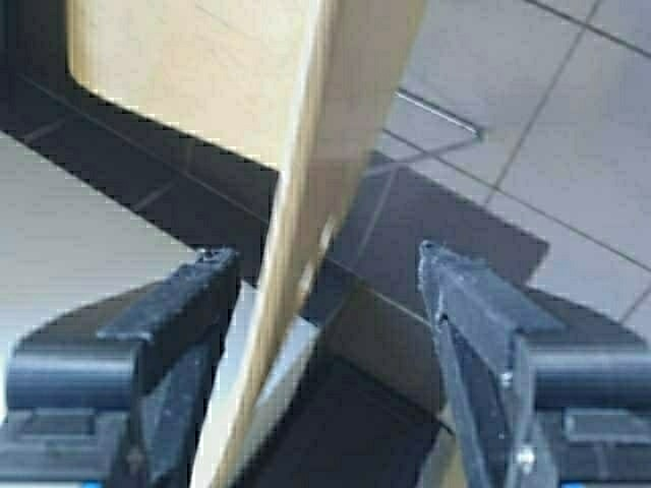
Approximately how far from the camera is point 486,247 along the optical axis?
113.2 cm

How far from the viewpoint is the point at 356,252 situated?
1.24m

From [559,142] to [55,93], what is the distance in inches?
40.60

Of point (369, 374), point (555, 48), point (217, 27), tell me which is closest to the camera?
point (217, 27)

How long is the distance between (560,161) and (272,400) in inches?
22.73

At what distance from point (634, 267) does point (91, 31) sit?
851 millimetres

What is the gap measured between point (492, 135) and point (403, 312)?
15.08 inches

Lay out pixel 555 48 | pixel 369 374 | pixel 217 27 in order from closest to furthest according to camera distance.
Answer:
pixel 217 27 → pixel 555 48 → pixel 369 374

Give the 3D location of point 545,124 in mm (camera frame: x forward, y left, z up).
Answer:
(985, -287, 155)

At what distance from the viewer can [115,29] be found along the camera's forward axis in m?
0.68

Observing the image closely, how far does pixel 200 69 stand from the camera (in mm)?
666

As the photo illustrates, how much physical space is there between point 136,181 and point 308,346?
435 mm

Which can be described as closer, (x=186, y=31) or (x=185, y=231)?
(x=186, y=31)

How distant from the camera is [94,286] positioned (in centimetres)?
101.3

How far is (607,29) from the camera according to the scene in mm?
886

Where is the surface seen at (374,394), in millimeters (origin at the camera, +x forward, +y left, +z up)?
(1256, -40, -321)

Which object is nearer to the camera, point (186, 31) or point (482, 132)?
point (186, 31)

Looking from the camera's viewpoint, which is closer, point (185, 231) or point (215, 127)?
point (215, 127)

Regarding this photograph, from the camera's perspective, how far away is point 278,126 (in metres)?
0.66

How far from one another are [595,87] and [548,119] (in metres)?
0.08

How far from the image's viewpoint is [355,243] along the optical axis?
123.1 centimetres

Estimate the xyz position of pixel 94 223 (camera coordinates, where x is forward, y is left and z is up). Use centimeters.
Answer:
(109.6, 43.3, 0.7)

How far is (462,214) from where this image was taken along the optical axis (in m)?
1.12
